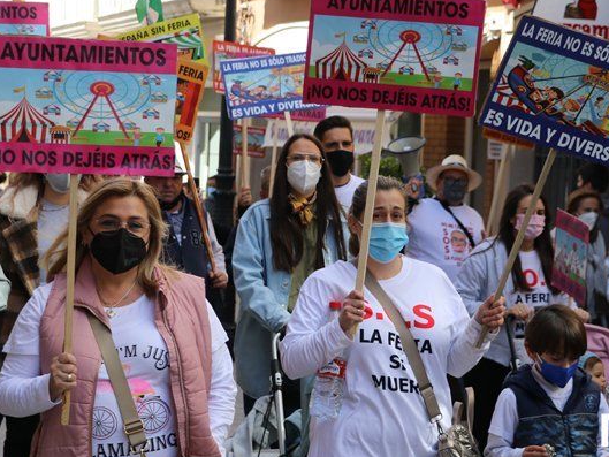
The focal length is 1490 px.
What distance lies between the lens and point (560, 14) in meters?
10.3

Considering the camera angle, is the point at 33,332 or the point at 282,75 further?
the point at 282,75

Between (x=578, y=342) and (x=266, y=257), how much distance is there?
1.73m

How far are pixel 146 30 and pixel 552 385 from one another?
5.35 m

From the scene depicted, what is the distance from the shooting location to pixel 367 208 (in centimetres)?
521

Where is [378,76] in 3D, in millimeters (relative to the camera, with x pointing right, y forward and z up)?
(280, 5692, 578)

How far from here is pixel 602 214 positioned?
37.2 ft

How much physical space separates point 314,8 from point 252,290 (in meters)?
1.61

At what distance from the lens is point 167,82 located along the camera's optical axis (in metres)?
5.32

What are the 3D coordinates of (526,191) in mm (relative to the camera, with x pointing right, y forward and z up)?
(1242, 8406, 206)

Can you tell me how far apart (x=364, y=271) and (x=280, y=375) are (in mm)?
1550

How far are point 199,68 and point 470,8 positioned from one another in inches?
164

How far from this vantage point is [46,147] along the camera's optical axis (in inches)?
204

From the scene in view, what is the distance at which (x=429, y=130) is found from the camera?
64.1ft

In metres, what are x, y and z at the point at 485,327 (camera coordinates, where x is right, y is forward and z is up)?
(0.63, 5.22, -0.35)

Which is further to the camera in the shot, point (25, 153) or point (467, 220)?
point (467, 220)

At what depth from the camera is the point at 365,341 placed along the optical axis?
5281mm

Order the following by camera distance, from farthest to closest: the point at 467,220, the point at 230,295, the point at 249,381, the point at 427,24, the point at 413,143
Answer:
1. the point at 413,143
2. the point at 230,295
3. the point at 467,220
4. the point at 249,381
5. the point at 427,24

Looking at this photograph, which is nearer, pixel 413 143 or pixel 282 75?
pixel 282 75

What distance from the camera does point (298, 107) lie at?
12.3m

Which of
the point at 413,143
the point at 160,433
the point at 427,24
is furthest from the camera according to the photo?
the point at 413,143

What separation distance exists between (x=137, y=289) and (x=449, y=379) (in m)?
4.34

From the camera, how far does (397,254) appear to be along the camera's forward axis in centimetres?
549
